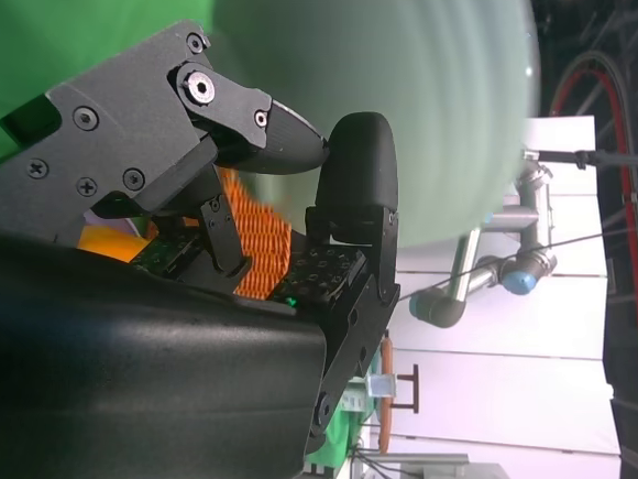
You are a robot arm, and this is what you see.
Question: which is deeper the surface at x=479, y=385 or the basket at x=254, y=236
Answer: The surface at x=479, y=385 is more distant.

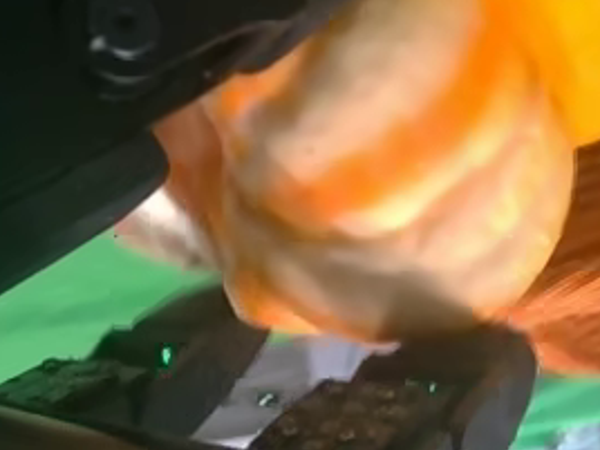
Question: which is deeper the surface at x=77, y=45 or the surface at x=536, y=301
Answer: The surface at x=536, y=301 is more distant.

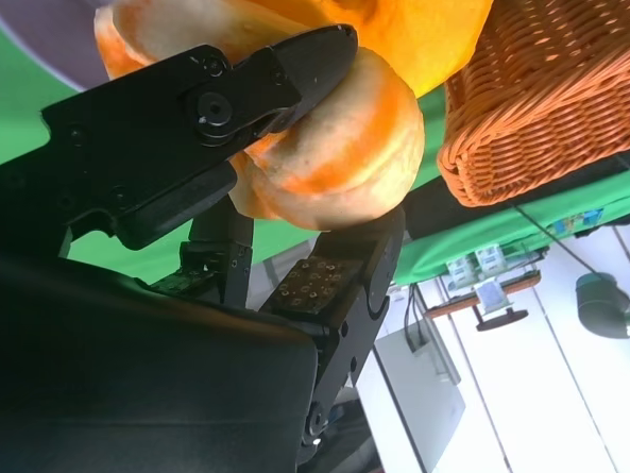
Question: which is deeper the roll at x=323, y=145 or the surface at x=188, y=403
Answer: The roll at x=323, y=145 is more distant.

